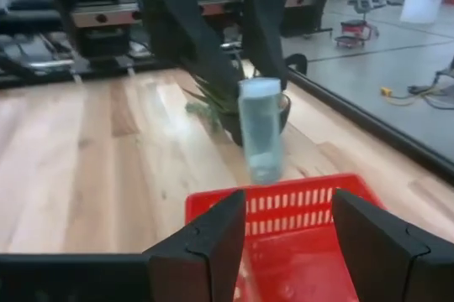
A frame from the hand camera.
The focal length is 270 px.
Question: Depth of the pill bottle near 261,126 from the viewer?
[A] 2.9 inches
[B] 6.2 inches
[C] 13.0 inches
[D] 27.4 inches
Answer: [B] 6.2 inches

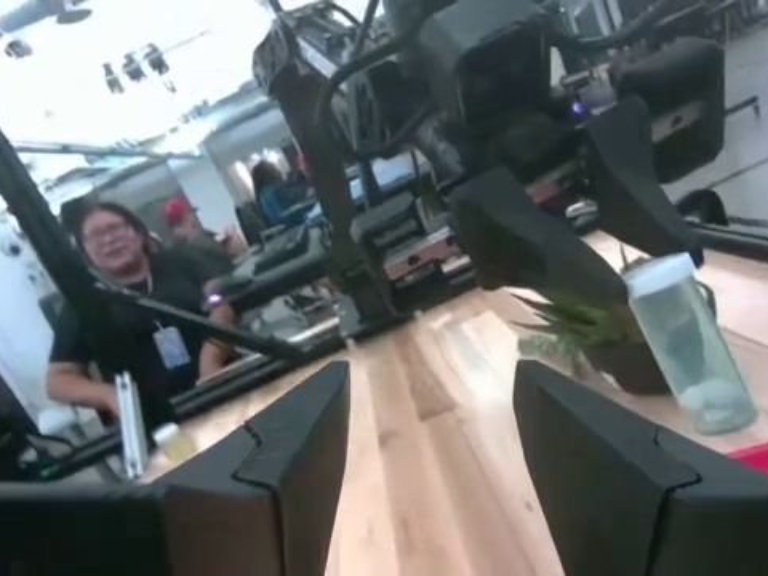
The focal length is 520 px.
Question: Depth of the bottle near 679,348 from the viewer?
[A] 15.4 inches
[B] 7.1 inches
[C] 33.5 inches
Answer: [B] 7.1 inches

